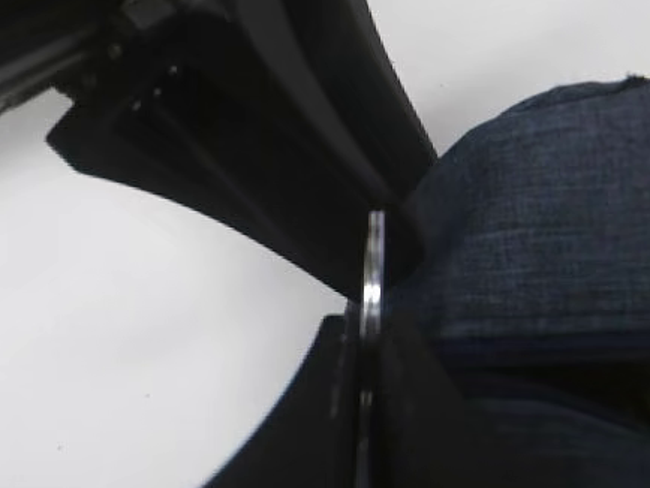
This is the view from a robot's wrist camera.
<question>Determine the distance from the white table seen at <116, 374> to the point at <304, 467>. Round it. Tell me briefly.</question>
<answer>Roughly 29 cm in a straight line.</answer>
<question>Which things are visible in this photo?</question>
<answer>Black gripper parts, dark blue fabric, a thin shiny metallic strip and a white surface.</answer>
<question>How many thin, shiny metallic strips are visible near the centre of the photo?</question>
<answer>There is one thin, shiny metallic strip near the centre.</answer>
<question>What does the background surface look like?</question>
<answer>The background is a plain white surface with a few tiny dark specks.</answer>
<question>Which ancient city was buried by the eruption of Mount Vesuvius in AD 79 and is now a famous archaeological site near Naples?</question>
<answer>The city was Pompeii.</answer>
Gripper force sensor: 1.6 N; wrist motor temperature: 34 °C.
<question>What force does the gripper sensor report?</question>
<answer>The gripper sensor reports a force of 1.6 N.</answer>
